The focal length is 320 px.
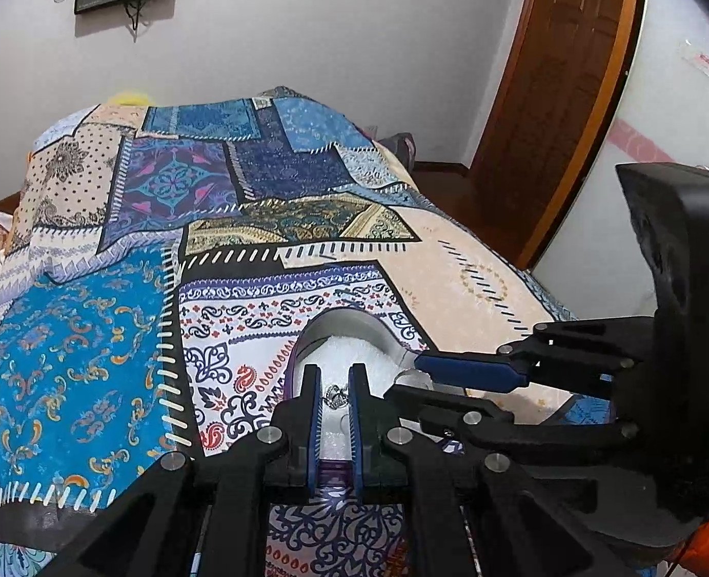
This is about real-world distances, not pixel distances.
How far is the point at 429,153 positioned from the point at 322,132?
1.531m

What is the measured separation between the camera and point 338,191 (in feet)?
1.531

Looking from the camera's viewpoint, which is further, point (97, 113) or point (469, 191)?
point (469, 191)

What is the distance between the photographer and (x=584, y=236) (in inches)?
36.11

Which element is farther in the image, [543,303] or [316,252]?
[543,303]

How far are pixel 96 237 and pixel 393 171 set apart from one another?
0.546 m

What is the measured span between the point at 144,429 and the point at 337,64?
1.551 m

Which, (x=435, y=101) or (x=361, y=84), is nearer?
(x=361, y=84)

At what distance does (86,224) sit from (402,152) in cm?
142.4

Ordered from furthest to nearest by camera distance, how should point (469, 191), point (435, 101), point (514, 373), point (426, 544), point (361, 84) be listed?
point (469, 191) > point (435, 101) > point (361, 84) > point (514, 373) > point (426, 544)

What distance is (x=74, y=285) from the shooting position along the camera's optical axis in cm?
22.2

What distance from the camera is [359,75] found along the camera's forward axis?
1290 millimetres

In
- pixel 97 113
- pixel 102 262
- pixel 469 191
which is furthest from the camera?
pixel 469 191

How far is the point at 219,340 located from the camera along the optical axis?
0.184m

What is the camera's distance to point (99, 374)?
15.0 centimetres

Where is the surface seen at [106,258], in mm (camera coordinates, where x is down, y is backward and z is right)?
(-35, -270, -274)

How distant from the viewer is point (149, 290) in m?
0.217

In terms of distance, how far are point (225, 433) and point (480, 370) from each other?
13.6 cm

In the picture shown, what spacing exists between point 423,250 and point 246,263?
0.591ft

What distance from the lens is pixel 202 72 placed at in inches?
37.19

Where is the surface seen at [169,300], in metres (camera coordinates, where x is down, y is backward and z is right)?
(0.008, -0.199, -0.133)

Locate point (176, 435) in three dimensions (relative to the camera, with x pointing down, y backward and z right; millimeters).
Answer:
(77, -134, -93)

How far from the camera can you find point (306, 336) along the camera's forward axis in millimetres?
170
